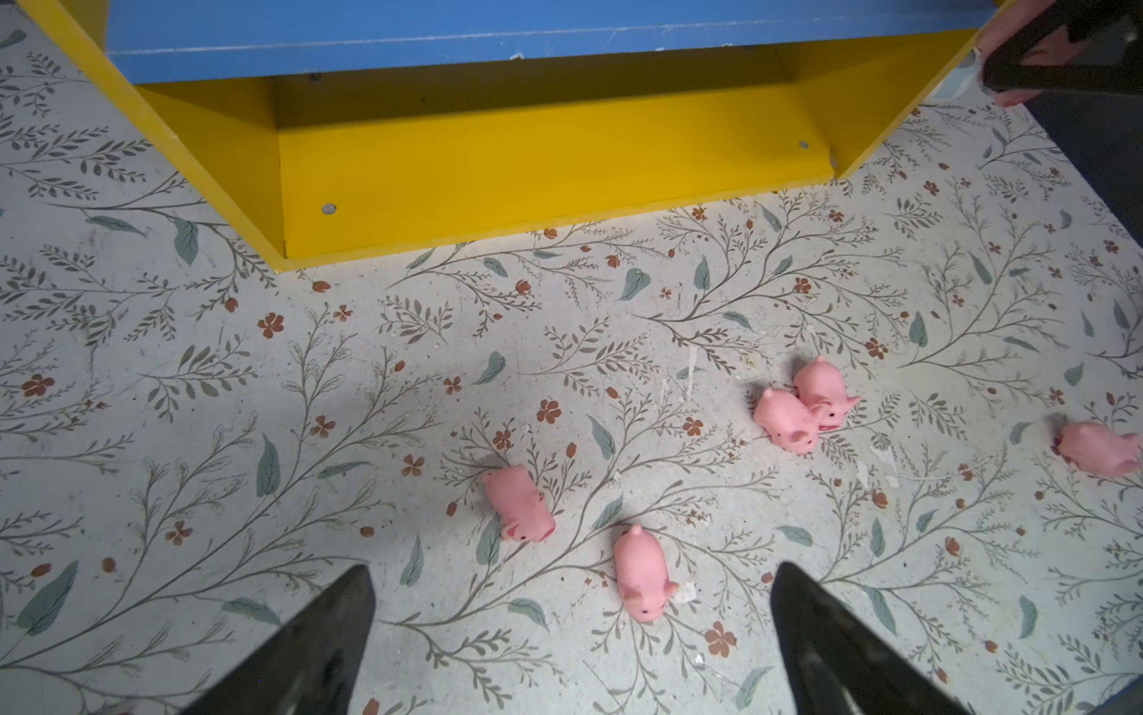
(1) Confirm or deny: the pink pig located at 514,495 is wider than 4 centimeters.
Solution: no
